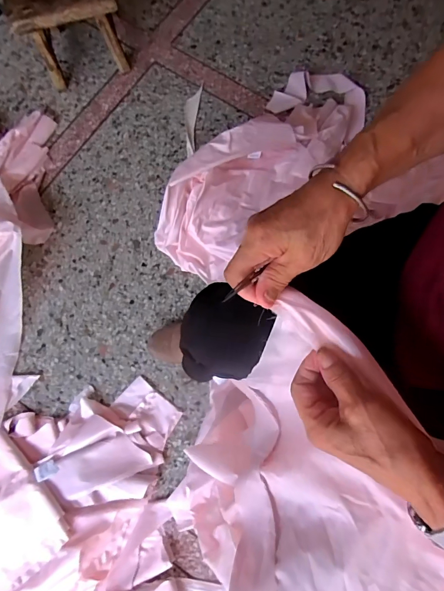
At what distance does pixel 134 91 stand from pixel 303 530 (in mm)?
1102

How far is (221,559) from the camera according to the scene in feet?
1.687

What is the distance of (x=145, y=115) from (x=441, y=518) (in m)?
1.072

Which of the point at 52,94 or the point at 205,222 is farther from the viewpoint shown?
the point at 52,94

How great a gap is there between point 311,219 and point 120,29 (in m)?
1.111

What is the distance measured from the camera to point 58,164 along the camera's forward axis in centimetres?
100.6

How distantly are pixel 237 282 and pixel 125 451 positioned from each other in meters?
0.625

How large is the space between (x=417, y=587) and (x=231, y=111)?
41.33 inches

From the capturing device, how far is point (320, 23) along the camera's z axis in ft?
3.548

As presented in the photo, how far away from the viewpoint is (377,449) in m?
0.263

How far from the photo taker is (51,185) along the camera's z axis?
99.0 centimetres

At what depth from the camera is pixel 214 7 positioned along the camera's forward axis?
1101 millimetres

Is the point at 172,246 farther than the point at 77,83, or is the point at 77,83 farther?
the point at 77,83

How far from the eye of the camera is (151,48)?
3.578ft

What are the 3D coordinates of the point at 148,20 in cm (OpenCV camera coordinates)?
(-20.3, -78.2, 111.7)

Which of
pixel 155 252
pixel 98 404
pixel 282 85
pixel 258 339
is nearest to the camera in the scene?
pixel 258 339

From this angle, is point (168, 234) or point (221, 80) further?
point (221, 80)

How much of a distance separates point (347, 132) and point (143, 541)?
1.070m

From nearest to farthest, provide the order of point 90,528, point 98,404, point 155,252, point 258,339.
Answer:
point 258,339
point 90,528
point 98,404
point 155,252

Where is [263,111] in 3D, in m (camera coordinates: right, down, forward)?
(0.116, -0.493, 1.016)

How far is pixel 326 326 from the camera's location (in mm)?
326

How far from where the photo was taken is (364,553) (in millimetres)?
326

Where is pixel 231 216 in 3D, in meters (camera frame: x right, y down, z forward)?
(0.025, -0.183, 0.875)
